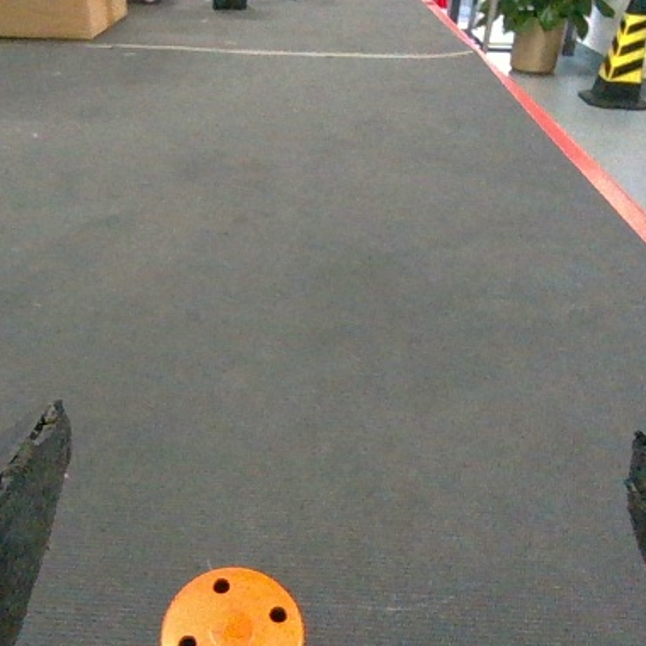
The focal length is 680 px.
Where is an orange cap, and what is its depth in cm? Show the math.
Location: (233, 626)
Edge pixels: (162, 624), (303, 624)
Span in pixels = 303 - 162 = 141 px
Physical span ≈ 4.6 cm
Depth = focal length × physical span / span in pixels = 680 × 4.6 / 141 = 22.2 cm
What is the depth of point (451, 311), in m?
0.529
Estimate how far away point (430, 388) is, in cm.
44.4
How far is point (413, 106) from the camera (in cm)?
100.5
